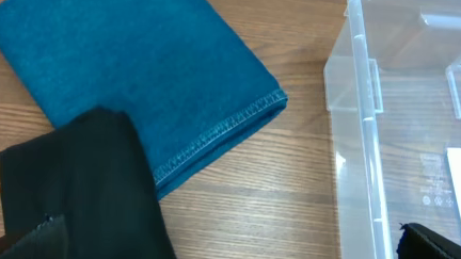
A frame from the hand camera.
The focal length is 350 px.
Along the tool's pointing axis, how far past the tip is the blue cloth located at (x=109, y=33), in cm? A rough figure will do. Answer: Looking down the gripper's axis, the fingertips are behind the blue cloth located at (x=109, y=33) by 32cm.
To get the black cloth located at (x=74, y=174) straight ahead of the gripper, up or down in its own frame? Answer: In the end effector's frame, the vertical direction toward the black cloth located at (x=74, y=174) is down.
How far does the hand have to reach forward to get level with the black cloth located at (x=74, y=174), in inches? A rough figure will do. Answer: Along the tool axis, the black cloth located at (x=74, y=174) sits beyond the tool tip by 7in.
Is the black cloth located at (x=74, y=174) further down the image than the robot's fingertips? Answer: No.
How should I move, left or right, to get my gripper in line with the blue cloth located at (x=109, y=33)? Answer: To grasp the blue cloth located at (x=109, y=33), the jaws have to slide left.
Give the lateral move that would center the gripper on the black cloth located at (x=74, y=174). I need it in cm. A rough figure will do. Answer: I need to move sideways to line up with the black cloth located at (x=74, y=174), and the move is 14cm to the left.
